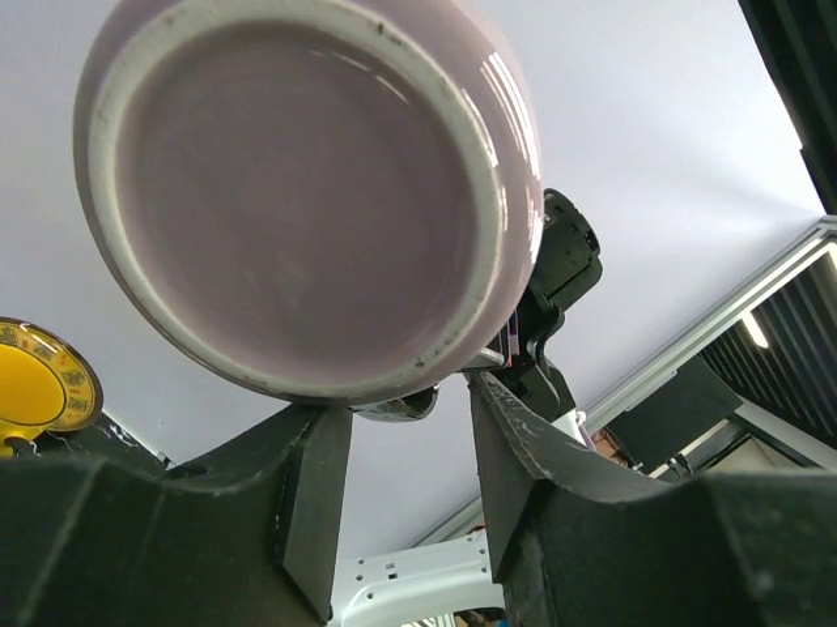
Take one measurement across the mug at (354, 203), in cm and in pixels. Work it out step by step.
Real size ~ 8.6 cm
Edges: (83, 203), (542, 203)
Size in pixels = 542 - 83 = 459 px
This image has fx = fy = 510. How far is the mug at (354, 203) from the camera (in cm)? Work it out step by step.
Depth = focal length * real size / size in pixels = 510 * 8.6 / 459 = 9.6 cm
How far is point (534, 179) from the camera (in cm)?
9.5
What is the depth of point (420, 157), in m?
0.09
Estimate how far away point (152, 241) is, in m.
0.10
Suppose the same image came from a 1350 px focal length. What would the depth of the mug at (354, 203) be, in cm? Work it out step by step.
Depth = focal length * real size / size in pixels = 1350 * 8.6 / 459 = 25.3 cm
